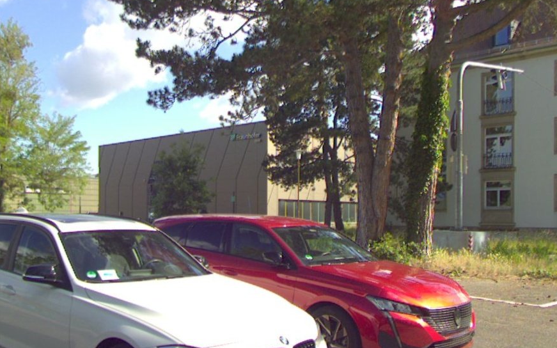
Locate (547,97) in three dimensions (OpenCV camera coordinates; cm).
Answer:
(1649, -449, 4345)

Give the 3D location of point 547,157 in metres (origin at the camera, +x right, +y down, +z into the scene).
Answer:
(16.49, -0.87, 43.25)

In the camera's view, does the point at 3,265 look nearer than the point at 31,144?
Yes

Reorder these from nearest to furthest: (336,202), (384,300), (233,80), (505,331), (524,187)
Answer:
(384,300)
(505,331)
(233,80)
(524,187)
(336,202)

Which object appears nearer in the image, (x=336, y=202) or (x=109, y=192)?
(x=336, y=202)

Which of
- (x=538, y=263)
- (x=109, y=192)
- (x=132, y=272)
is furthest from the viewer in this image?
(x=109, y=192)

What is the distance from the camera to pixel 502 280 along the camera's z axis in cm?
1498

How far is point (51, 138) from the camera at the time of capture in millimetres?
41247

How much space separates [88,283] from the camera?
15.2ft

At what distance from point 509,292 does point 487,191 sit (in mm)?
33545

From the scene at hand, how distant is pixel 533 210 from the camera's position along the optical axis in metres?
43.6

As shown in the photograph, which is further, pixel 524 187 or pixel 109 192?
pixel 109 192

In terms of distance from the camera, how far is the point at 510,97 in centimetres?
4489

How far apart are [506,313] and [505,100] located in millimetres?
41295

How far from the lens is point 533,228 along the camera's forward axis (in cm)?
4344

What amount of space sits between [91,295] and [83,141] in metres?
39.3

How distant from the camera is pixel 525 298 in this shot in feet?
40.6

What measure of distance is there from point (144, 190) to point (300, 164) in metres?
28.5

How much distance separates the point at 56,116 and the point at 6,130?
12.7 feet

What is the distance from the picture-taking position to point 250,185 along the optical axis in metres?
59.4

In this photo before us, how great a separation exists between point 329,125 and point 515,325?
36.6 metres

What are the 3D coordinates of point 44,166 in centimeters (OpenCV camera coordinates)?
(-1484, -50, 3860)

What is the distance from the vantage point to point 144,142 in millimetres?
69678
